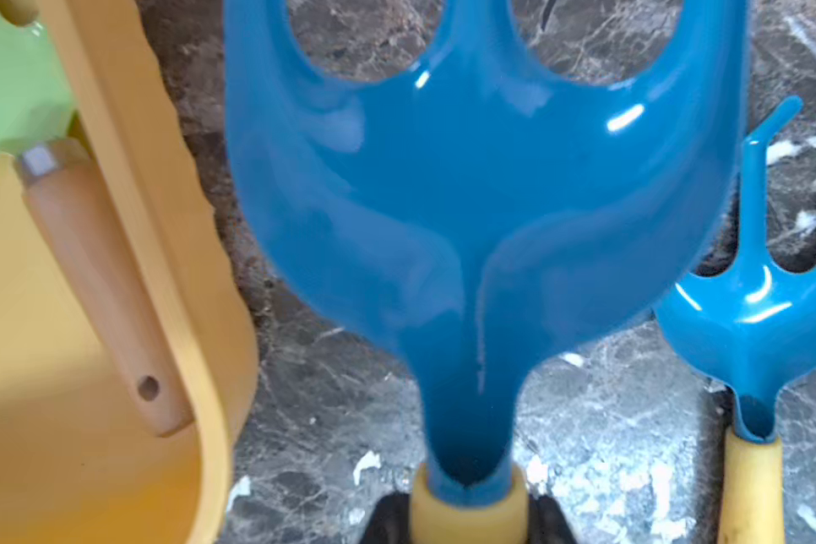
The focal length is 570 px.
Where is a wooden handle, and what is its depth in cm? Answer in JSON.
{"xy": [67, 197], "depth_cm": 16.3}
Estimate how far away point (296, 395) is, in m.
0.20
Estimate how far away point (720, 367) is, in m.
0.19
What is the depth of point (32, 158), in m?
0.16
